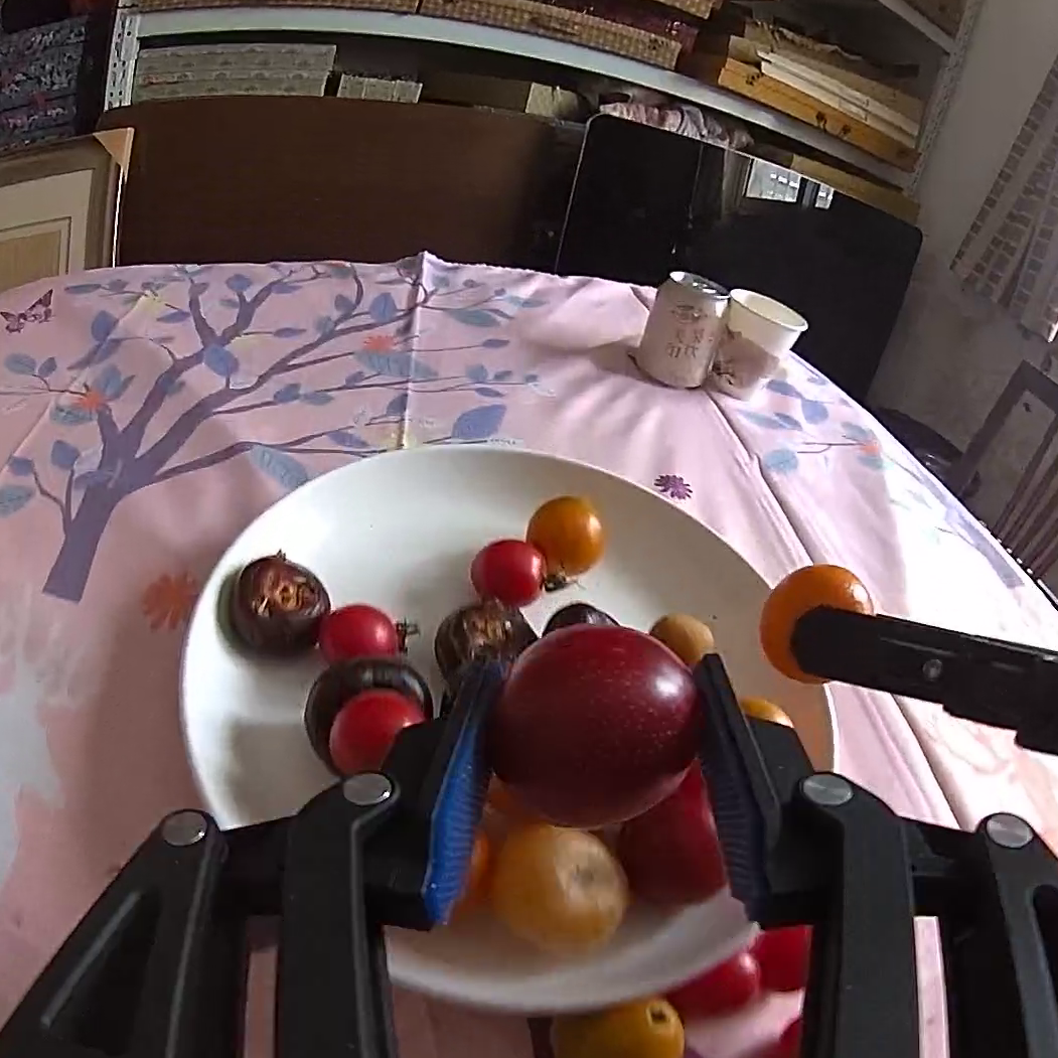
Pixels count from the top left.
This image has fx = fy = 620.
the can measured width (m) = 0.06
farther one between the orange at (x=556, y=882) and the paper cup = paper cup
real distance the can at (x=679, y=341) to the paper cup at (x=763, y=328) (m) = 0.07
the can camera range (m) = 0.50
